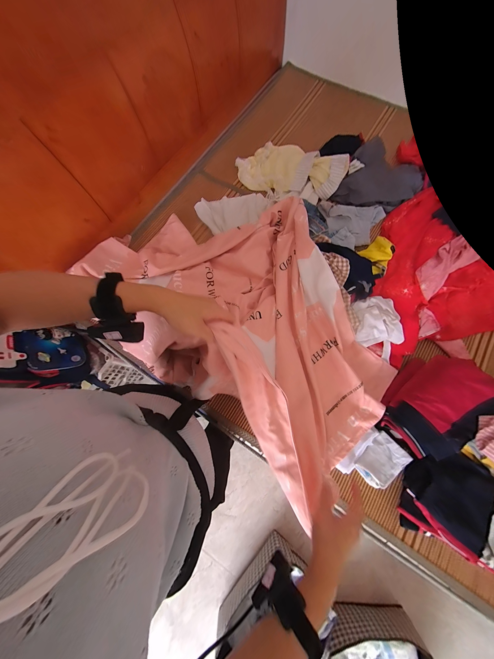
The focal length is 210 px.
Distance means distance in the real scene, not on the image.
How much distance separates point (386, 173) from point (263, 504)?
1708mm

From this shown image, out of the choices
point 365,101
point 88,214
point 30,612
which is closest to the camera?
point 30,612

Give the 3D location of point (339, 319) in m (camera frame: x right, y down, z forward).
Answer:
(0.336, -0.037, 0.769)

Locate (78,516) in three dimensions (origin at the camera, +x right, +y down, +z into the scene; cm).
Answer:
(-12.6, 14.0, 15.9)

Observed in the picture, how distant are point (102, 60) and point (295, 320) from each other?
0.932 m

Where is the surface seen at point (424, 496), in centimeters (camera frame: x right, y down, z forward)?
(49.1, 46.3, 58.7)

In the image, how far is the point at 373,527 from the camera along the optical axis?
0.656 m

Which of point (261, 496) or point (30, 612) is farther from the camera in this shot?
point (261, 496)

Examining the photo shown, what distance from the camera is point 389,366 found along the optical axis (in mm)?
764

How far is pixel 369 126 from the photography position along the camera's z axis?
107.0cm

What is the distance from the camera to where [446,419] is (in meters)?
0.589

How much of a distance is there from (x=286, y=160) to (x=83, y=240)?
886mm

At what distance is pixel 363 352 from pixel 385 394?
155mm

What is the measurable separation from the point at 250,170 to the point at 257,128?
28.3 cm

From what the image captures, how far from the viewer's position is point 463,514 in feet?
1.854

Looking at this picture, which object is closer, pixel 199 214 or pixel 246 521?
pixel 199 214

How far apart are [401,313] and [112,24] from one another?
1236 millimetres

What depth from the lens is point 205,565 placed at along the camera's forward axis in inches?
40.60

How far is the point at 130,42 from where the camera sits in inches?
24.84

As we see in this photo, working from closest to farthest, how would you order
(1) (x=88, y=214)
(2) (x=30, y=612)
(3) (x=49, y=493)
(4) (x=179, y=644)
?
(2) (x=30, y=612), (3) (x=49, y=493), (1) (x=88, y=214), (4) (x=179, y=644)

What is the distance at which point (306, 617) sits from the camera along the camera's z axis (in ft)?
0.854

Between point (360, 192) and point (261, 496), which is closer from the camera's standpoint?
point (360, 192)

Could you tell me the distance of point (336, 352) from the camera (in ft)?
2.445
